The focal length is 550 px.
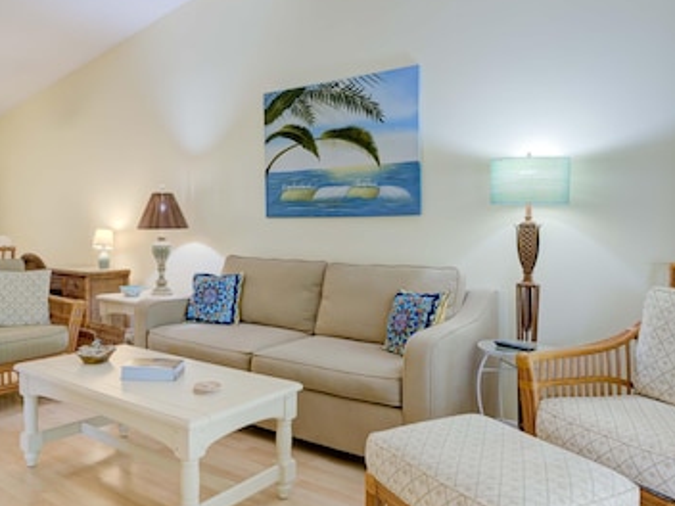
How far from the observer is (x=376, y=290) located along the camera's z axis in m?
3.31

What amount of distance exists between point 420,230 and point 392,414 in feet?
4.05

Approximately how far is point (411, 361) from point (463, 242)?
3.35 feet

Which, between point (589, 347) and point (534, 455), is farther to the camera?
point (589, 347)

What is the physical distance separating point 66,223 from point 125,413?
4.00 metres

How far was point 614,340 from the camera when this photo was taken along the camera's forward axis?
250 cm

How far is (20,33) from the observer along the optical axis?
14.2 feet

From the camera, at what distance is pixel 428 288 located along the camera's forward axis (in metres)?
3.19

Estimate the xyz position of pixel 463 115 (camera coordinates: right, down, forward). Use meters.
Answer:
(0.71, -0.80, 3.28)

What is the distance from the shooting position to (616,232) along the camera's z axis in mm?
2947

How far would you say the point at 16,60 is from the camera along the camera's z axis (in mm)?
4810

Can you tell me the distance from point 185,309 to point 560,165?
2.48 m

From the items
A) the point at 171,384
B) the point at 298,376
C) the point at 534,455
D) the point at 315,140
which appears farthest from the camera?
the point at 315,140

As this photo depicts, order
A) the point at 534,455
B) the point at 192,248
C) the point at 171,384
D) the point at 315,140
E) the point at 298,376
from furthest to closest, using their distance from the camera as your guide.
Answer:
the point at 192,248 > the point at 315,140 > the point at 298,376 > the point at 171,384 > the point at 534,455

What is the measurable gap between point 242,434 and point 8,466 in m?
1.19

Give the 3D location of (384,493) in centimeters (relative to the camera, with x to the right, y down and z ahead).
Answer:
(14, 79, 190)

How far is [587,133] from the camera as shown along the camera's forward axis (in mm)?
2967

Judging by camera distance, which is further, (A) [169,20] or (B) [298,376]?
(A) [169,20]

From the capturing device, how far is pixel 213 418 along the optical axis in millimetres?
2012

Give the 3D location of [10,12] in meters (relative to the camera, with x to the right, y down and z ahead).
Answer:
(-2.55, -1.87, 3.95)

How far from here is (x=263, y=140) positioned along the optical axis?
13.2 feet

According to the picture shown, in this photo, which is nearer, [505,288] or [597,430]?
[597,430]

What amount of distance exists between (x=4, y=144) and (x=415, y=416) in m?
6.02
